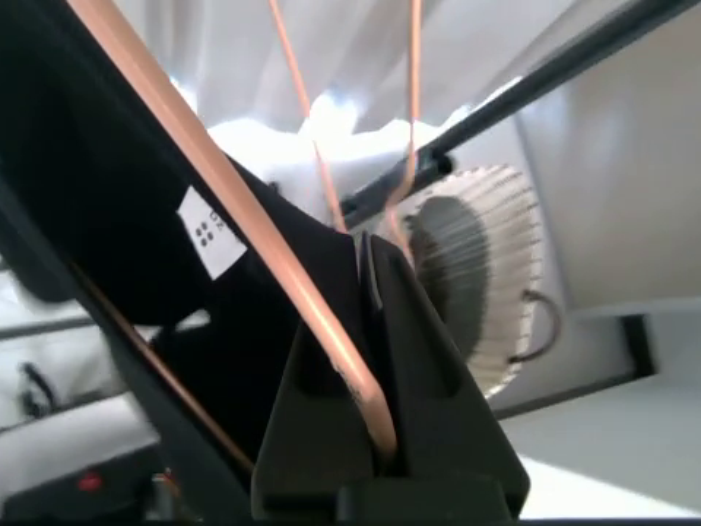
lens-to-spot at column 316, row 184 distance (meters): 1.228
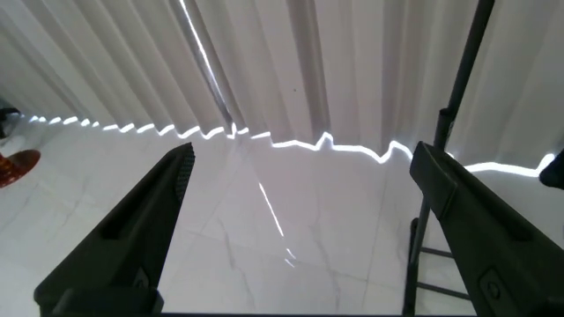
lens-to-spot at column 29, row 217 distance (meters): 1.636
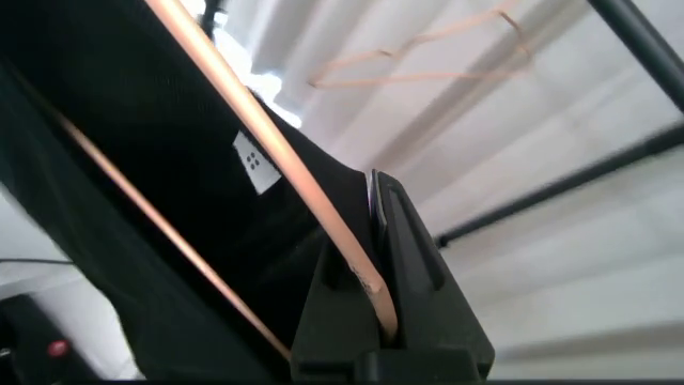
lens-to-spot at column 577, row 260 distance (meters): 0.869
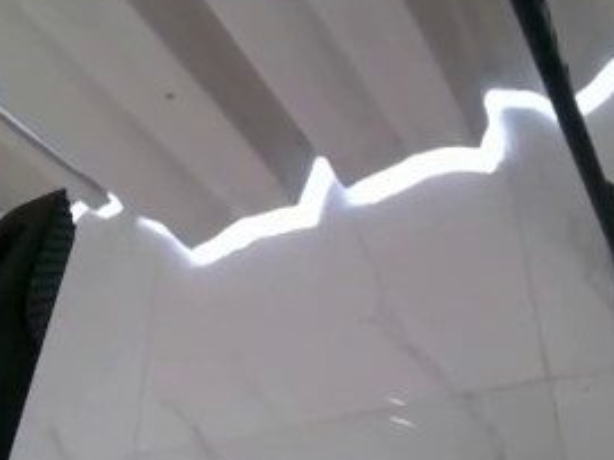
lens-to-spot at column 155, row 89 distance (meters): 1.277
